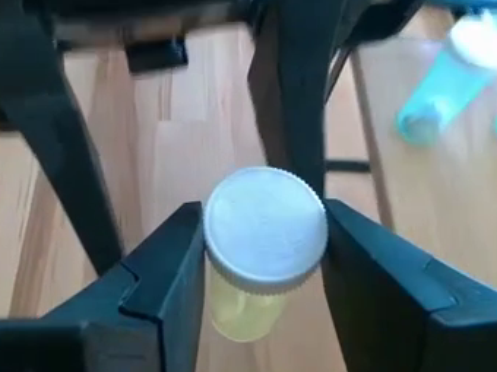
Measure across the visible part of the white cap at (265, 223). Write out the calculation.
True size ≈ 2.7 cm
Edges: (265, 167), (265, 293)
Size in pixels = 293 − 167 = 126 px
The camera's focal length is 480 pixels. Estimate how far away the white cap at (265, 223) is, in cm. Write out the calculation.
Distance = focal length × true size ÷ size in pixels = 480 × 2.7 ÷ 126 = 10.3 cm
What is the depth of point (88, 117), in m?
0.40
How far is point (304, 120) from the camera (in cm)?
14.0
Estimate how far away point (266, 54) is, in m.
0.15
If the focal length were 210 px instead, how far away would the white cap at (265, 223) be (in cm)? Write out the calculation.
Distance = focal length × true size ÷ size in pixels = 210 × 2.7 ÷ 126 = 4.5 cm
